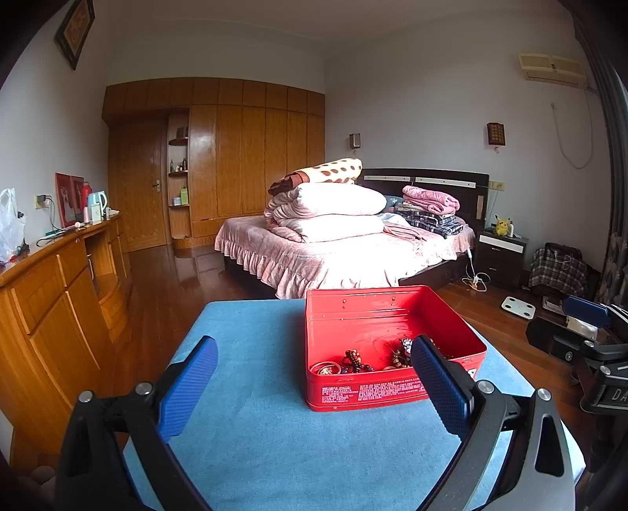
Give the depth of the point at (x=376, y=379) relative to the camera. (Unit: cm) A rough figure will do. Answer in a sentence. The distance from the camera to the point at (x=376, y=379) is 25 centimetres.
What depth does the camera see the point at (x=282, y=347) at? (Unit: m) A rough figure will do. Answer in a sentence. Measured from the camera, the point at (x=282, y=347) is 0.39 metres away.
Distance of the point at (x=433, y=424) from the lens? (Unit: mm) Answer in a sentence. The estimated depth of the point at (x=433, y=424) from the camera is 227 millimetres.
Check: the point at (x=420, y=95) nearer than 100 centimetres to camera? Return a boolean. False
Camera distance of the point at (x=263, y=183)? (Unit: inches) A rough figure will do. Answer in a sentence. Along the camera's viewing axis, the point at (x=263, y=183) is 138 inches out.
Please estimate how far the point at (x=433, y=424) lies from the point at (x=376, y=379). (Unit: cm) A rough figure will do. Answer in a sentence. The point at (x=433, y=424) and the point at (x=376, y=379) are 11 centimetres apart.
